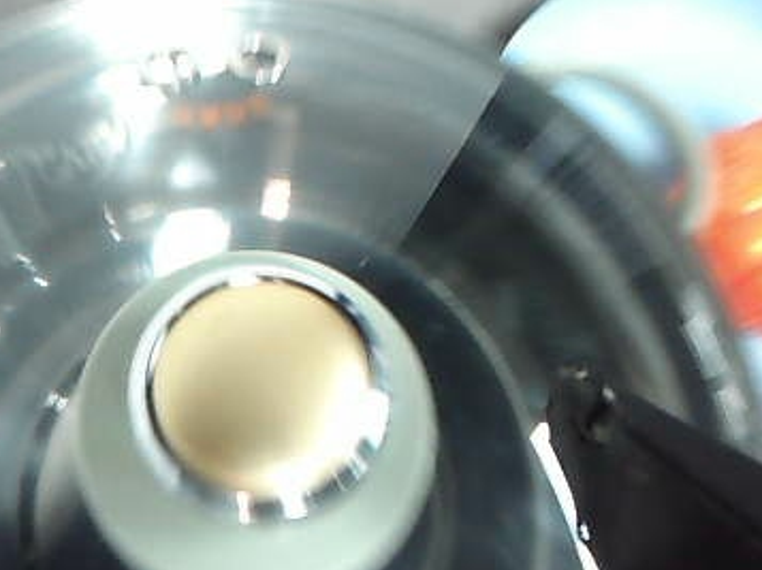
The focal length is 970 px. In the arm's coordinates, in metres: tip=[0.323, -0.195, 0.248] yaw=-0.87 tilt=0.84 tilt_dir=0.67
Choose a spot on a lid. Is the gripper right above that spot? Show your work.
Lid: pixel (272, 259)
Where the gripper would land: (270, 504)
Gap right in the image ≈ 0.001 m
Gap up in the image ≈ 0.045 m
Image right, in the arm's axes = (cos(yaw), sin(yaw)) = (cos(-0.87), sin(-0.87)) = (0.645, -0.764)
Image up, in the arm's axes = (-sin(yaw), cos(yaw)) = (0.764, 0.645)
Move = gap right · image right + gap up · image up = 0.001 · (0.645, -0.764) + 0.045 · (0.764, 0.645) = (0.035, 0.028) m
New position = tip + move = (0.323, -0.195) + (0.035, 0.028) = (0.358, -0.167) m
Distance to move = √(0.035² + 0.028²) = 0.045 m
Lined up (within 0.02 m)? 0.045 ≥ 0.02, so no
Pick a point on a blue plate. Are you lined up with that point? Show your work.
Blue plate: pixel (733, 41)
Where the gripper would land: (270, 504)
Gap right in the image ≈ 0.216 m
Gap up in the image ≈ 0.235 m
Image right, in the arm's axes = (cos(yaw), sin(yaw)) = (cos(-0.87), sin(-0.87)) = (0.645, -0.764)
Image up, in the arm's axes = (-sin(yaw), cos(yaw)) = (0.764, 0.645)
Move = gap right · image right + gap up · image up = 0.216 · (0.645, -0.764) + 0.235 · (0.764, 0.645) = (0.319, -0.013) m
New position = tip + move = (0.323, -0.195) + (0.319, -0.013) = (0.642, -0.208) m
Distance to move = √(0.319² + (-0.013)²) = 0.319 m
Lined up (within 0.02 m)? 0.319 ≥ 0.02, so no
